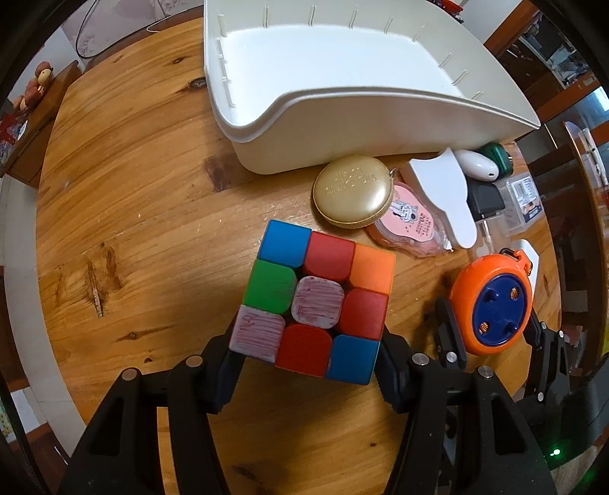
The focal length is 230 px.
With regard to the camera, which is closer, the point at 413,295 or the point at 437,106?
the point at 437,106

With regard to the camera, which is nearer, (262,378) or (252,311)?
(252,311)

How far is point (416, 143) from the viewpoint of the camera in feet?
0.526

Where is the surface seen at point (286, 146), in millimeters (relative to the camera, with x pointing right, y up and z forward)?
(-11, 64, 126)

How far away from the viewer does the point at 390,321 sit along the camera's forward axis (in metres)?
0.166

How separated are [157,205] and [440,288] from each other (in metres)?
0.241

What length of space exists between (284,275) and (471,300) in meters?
0.134

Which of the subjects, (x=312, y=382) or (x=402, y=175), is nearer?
(x=312, y=382)

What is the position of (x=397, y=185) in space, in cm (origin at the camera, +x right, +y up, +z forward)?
(7.4, 5.5, 16.9)

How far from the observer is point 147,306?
5.59 inches

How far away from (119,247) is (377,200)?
201 millimetres

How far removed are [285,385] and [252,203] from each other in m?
0.133

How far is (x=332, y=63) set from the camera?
0.192 m

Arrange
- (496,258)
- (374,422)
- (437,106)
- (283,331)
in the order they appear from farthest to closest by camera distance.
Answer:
(374,422)
(496,258)
(437,106)
(283,331)

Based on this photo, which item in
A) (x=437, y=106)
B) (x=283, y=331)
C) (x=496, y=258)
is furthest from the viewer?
(x=496, y=258)

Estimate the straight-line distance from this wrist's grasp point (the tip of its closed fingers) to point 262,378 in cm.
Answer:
6.3

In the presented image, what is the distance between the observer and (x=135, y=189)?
15.0 centimetres

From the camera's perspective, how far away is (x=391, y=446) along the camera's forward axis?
15.2cm

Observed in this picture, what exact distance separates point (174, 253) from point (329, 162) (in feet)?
0.434

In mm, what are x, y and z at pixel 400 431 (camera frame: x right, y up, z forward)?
(87, -161, 154)

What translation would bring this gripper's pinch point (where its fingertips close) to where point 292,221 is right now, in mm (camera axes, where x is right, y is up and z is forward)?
(-9, 58, 34)

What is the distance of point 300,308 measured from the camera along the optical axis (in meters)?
0.086

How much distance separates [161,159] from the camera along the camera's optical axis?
0.513 feet

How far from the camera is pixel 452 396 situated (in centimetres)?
5.9

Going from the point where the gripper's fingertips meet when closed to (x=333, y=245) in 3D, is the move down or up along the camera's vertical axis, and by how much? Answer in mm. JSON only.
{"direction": "up", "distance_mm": 39}

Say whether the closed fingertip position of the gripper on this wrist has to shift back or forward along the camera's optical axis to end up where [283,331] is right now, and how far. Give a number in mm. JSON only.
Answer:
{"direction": "back", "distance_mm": 47}
